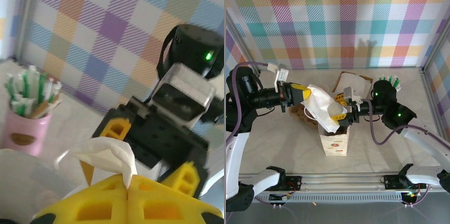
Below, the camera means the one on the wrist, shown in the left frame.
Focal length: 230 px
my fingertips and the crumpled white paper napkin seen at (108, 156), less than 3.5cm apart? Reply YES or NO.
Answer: YES
